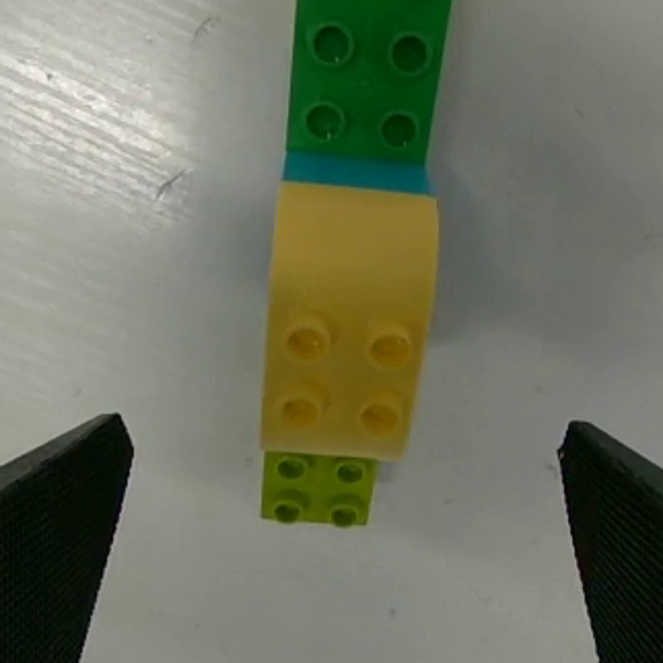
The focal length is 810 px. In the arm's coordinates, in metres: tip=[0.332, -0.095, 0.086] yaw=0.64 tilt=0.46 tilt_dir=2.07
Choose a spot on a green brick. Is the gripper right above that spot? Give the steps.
Green brick: pixel (377, 44)
Spot straight below the gripper: (340, 393)
Error right in the image ≈ 0.009 m
Error up in the image ≈ 0.063 m
Image right, in the arm's axes = (cos(yaw), sin(yaw)) = (cos(0.64), sin(0.64)) = (0.802, 0.597)
Image up, in the arm's axes = (-sin(yaw), cos(yaw)) = (-0.597, 0.802)
Move = error right × image right + error up × image up = 0.009 × (0.802, 0.597) + 0.063 × (-0.597, 0.802) = (-0.030, 0.056) m
Target = tip + move = (0.332, -0.095) + (-0.030, 0.056) = (0.302, -0.039) m
Distance to move = √((-0.030)² + 0.056²) = 0.064 m
Lined up (within 0.02 m)? 0.064 ≥ 0.02, so no
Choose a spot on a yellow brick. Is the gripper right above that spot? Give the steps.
Yellow brick: pixel (351, 322)
Spot straight below the gripper: (340, 393)
Error right in the image ≈ 0.002 m
Error up in the image ≈ 0.016 m
Image right, in the arm's axes = (cos(yaw), sin(yaw)) = (cos(0.64), sin(0.64)) = (0.802, 0.597)
Image up, in the arm's axes = (-sin(yaw), cos(yaw)) = (-0.597, 0.802)
Move = error right × image right + error up × image up = 0.002 × (0.802, 0.597) + 0.016 × (-0.597, 0.802) = (-0.008, 0.014) m
Target = tip + move = (0.332, -0.095) + (-0.008, 0.014) = (0.324, -0.081) m
Distance to move = √((-0.008)² + 0.014²) = 0.016 m
Lined up (within 0.02 m)? 0.016 < 0.02, so yes
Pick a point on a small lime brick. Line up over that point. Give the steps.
Small lime brick: pixel (320, 486)
Spot straight below the gripper: (340, 393)
Error right in the image ≈ -0.006 m
Error up in the image ≈ -0.053 m
Image right, in the arm's axes = (cos(yaw), sin(yaw)) = (cos(0.64), sin(0.64)) = (0.802, 0.597)
Image up, in the arm's axes = (-sin(yaw), cos(yaw)) = (-0.597, 0.802)
Move = error right × image right + error up × image up = -0.006 × (0.802, 0.597) + (-0.053) × (-0.597, 0.802) = (0.027, -0.046) m
Target = tip + move = (0.332, -0.095) + (0.027, -0.046) = (0.359, -0.141) m
Distance to move = √(0.027² + (-0.046)²) = 0.053 m
Already lined up (within 0.02 m)? 0.053 ≥ 0.02, so no
